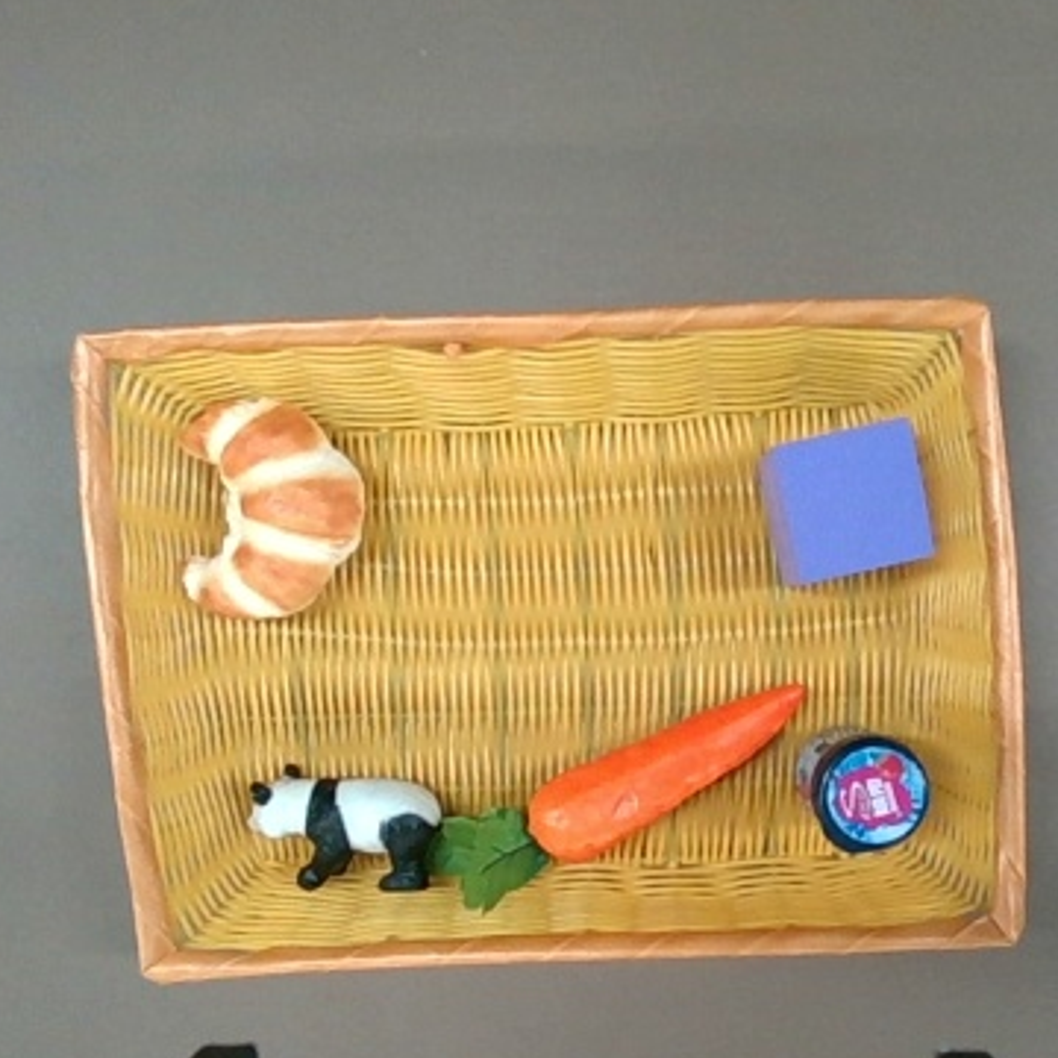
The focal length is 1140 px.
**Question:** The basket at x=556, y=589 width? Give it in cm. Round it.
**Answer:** 28 centimetres

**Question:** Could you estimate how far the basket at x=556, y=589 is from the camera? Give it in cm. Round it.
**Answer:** 55 centimetres

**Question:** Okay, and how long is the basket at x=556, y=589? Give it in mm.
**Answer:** 395 millimetres

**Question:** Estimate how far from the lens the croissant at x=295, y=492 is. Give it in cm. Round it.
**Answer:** 50 centimetres

